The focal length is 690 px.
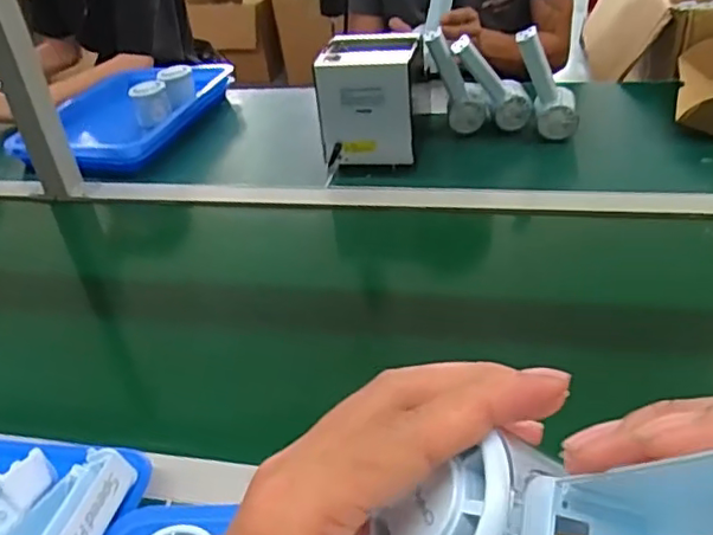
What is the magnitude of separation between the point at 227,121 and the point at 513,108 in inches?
18.79

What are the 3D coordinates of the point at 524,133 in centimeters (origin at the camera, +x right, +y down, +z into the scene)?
(23.7, -19.0, 97.8)

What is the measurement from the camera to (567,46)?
138.7 centimetres

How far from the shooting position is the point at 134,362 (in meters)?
1.596

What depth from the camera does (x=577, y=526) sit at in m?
0.187

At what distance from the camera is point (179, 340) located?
158.8 centimetres

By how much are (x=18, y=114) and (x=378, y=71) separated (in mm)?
471

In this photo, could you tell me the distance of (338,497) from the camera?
0.180 meters

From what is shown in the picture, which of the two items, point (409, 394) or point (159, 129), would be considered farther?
point (159, 129)

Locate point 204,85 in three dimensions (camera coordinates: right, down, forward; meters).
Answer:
(-0.256, -0.305, 1.161)

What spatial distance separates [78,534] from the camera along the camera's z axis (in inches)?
18.07

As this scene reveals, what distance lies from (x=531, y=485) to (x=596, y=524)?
1.9 centimetres

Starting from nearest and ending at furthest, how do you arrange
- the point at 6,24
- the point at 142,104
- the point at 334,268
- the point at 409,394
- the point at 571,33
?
the point at 409,394, the point at 6,24, the point at 142,104, the point at 571,33, the point at 334,268

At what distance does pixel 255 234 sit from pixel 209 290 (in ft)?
0.553

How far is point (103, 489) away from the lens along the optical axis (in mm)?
489

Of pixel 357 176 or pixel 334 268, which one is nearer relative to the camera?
pixel 357 176

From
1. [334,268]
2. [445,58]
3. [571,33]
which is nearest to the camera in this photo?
[445,58]

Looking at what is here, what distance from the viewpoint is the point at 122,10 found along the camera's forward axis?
53.88 inches

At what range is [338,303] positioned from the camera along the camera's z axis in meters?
1.643

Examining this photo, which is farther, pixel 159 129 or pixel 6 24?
pixel 159 129

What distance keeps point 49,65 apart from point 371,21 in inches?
32.25

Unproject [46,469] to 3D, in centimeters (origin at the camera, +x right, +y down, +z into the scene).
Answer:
(-23.9, 15.6, 53.3)

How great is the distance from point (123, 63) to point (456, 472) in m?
1.327
